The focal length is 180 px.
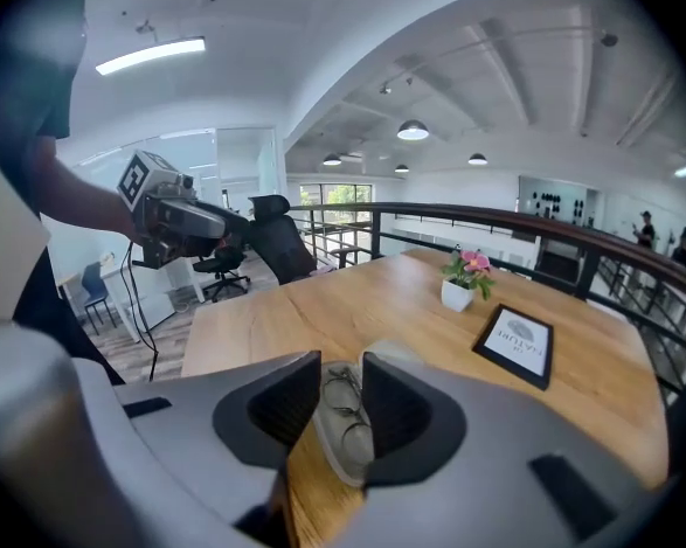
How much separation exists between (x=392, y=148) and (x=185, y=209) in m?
7.45

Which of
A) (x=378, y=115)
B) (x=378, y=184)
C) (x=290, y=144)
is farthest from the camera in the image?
(x=378, y=184)

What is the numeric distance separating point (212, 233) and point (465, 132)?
6644 mm

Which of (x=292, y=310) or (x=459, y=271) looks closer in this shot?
(x=459, y=271)

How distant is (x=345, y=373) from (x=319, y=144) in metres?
6.52

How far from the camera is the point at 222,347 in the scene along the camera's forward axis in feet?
0.99

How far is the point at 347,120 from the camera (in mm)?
4047

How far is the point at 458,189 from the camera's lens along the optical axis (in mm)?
5088

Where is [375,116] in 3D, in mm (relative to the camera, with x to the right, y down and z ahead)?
(902, -4287, 3779)

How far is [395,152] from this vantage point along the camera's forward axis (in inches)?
228.10

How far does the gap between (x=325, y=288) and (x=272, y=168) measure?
9.830 feet

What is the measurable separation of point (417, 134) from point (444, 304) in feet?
10.29

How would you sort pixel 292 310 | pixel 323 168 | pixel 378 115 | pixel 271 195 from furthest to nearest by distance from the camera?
pixel 323 168
pixel 378 115
pixel 271 195
pixel 292 310

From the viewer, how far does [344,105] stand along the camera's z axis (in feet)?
10.60

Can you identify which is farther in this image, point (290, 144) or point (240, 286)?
point (290, 144)

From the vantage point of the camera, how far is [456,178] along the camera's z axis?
196.56 inches

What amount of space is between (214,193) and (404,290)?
300.3 cm

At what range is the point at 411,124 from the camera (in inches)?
84.45

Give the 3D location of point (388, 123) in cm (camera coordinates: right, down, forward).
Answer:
(134.7, -440.2, 411.6)

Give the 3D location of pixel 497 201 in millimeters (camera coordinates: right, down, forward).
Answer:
(4857, -2242, 4261)

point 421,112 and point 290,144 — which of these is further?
point 421,112

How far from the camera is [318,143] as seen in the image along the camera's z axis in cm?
495.3

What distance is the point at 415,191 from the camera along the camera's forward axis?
6.28 meters
